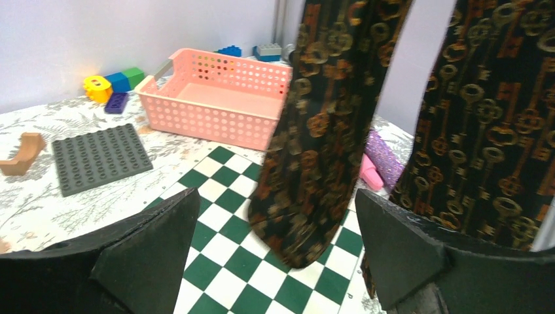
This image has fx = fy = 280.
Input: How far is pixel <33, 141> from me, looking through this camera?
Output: About 457 mm.
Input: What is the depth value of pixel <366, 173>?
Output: About 489 mm.
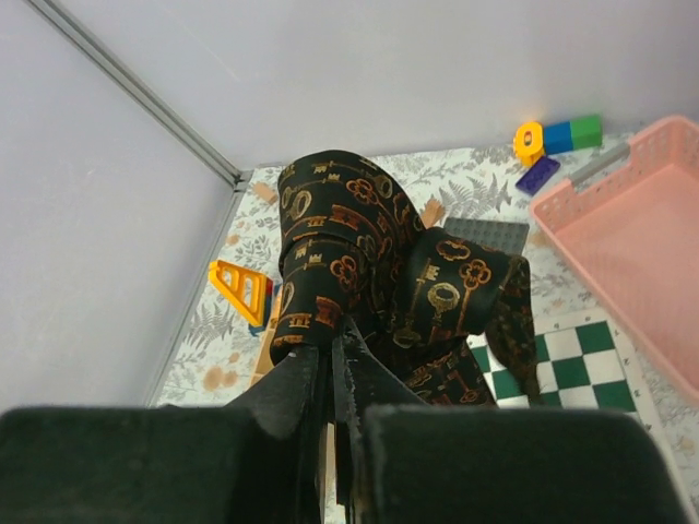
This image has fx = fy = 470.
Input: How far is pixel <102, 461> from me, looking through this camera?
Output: About 31 mm.
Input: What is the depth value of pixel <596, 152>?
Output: About 704 mm.
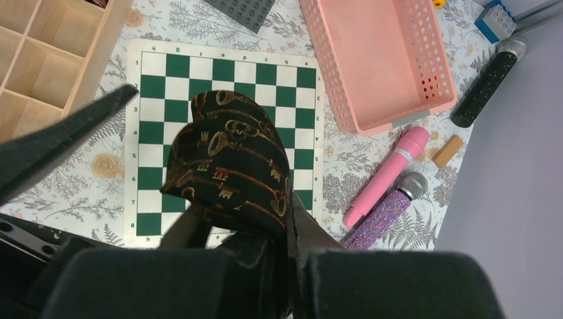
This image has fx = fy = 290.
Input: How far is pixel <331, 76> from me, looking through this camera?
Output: About 489 mm.
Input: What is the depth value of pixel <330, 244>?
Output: About 81 mm.
